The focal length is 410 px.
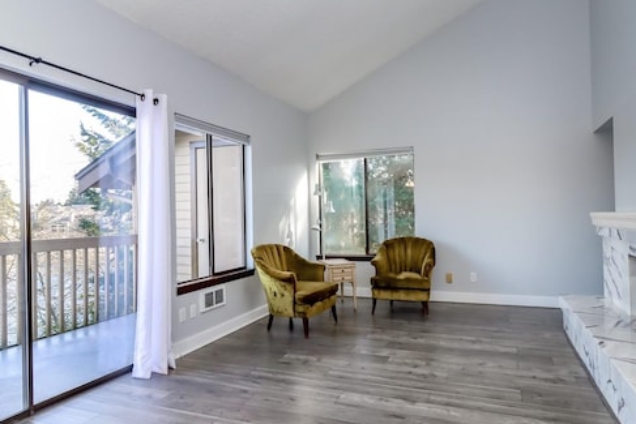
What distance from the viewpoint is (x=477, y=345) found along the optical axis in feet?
11.9

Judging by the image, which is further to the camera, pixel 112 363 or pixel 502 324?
pixel 502 324

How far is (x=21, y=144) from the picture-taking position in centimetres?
257

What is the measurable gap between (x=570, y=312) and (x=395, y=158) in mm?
2994

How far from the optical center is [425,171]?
216 inches

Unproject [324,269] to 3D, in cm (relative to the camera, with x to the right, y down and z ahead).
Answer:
(8, 69, 482)

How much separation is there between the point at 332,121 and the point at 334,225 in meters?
1.52

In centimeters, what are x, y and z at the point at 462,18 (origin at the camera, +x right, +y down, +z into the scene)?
(187, -249, 531)

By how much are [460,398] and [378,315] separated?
2230 millimetres

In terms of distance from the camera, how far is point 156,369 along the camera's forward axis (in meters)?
3.15

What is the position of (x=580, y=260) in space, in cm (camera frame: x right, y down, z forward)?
(315, 58, 481)

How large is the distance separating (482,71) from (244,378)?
15.2ft

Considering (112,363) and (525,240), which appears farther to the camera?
(525,240)

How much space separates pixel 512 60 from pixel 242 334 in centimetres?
459

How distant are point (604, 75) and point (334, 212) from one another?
11.8ft

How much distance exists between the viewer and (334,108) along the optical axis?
598 centimetres

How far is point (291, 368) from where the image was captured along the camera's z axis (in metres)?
3.18

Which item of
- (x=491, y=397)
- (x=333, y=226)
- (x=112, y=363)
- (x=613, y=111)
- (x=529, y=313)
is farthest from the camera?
(x=333, y=226)

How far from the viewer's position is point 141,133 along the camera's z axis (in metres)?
3.21

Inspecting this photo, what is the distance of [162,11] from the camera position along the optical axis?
3170 mm

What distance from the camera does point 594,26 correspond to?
449 cm

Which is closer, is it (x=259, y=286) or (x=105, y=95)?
(x=105, y=95)

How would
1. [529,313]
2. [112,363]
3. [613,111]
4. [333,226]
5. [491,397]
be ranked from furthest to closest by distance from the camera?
1. [333,226]
2. [529,313]
3. [613,111]
4. [112,363]
5. [491,397]
